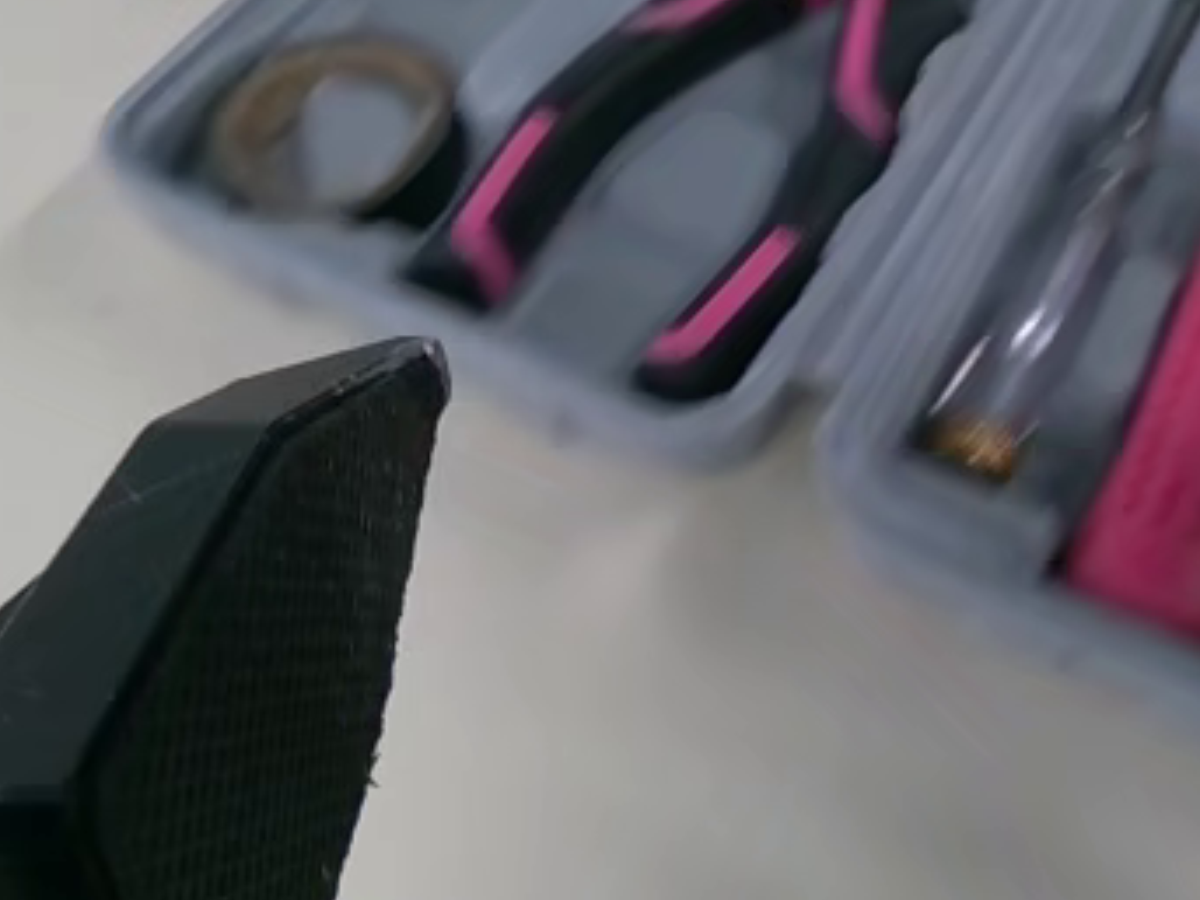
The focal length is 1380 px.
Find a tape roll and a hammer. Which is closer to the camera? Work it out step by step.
Tape roll: pixel (341, 124), depth ≈ 23.5 cm
Hammer: pixel (1163, 551), depth ≈ 18.3 cm
Comparison: 18.3 < 23.5
Closer to the camera: hammer
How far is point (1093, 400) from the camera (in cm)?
20.8
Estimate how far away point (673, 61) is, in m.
0.240
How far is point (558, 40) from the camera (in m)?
0.241
